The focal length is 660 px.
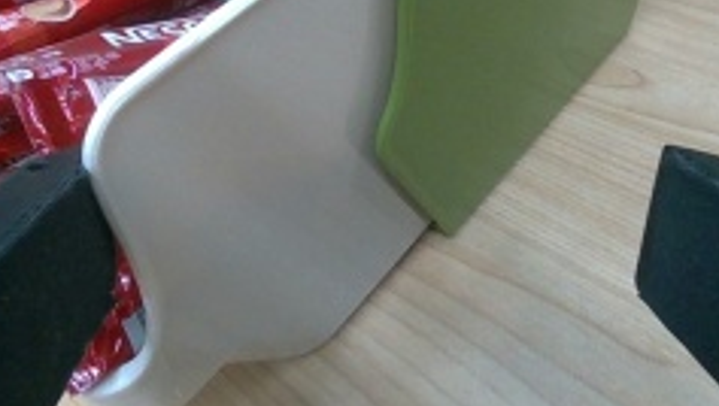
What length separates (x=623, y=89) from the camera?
0.770ft

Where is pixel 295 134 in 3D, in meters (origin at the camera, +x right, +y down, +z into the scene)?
(-0.010, -0.011, 0.105)

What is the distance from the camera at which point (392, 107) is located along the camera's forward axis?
0.424ft

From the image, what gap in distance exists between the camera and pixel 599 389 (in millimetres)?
171

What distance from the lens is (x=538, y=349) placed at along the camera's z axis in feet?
0.59

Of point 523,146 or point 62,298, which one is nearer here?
point 62,298

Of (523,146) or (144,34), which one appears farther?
(523,146)

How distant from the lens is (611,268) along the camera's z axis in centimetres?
19.2

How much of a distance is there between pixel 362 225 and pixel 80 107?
0.236 ft

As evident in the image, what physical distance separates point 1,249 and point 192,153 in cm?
3.0

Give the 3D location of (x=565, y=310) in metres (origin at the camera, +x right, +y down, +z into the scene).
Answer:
(0.055, 0.029, 0.185)

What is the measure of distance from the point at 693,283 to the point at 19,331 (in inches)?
3.25

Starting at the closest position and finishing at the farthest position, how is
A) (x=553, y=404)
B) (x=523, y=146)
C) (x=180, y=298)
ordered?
(x=180, y=298)
(x=553, y=404)
(x=523, y=146)

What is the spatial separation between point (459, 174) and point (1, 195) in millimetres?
126

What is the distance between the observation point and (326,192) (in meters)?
0.13

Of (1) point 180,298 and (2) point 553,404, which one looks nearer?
(1) point 180,298

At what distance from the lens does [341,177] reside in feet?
0.44

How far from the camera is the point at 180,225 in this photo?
0.09 metres

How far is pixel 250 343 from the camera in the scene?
0.15 metres

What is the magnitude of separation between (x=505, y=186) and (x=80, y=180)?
0.16 m

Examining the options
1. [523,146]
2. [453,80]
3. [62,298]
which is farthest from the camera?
[523,146]

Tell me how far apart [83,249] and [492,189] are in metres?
0.15

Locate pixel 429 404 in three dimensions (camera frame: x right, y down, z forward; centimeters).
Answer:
(1.7, 5.0, 17.2)
